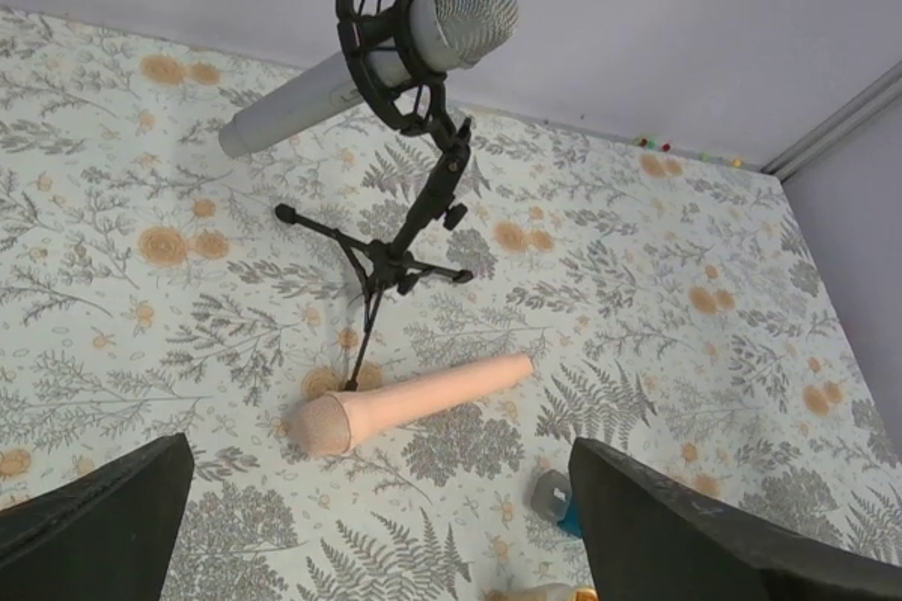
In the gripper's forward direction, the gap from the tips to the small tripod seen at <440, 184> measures 31 cm.
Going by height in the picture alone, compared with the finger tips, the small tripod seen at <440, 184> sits higher.
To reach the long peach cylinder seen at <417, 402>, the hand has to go right.
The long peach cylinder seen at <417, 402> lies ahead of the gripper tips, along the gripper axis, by 24 cm.
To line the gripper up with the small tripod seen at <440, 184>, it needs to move 4 cm to the right.
